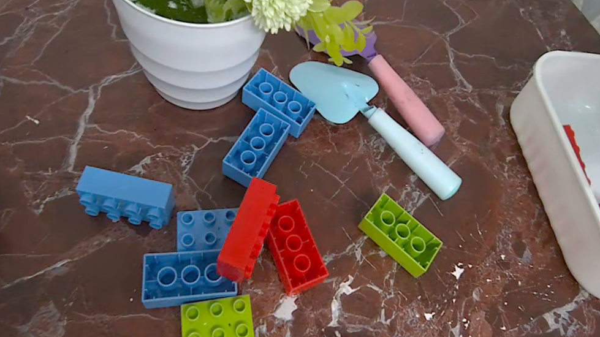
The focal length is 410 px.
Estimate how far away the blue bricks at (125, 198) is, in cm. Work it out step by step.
Physical size ≈ 6.9 cm
Opposite edges: (77, 188), (173, 209)
Size in pixels = √((173 - 77)² + (209 - 188)²) = 98 px
Depth = focal length · physical size / size in pixels = 410 · 6.9 / 98 = 28.9 cm
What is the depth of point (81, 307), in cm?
29.0
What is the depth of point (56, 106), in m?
0.357
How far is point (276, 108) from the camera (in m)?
0.376
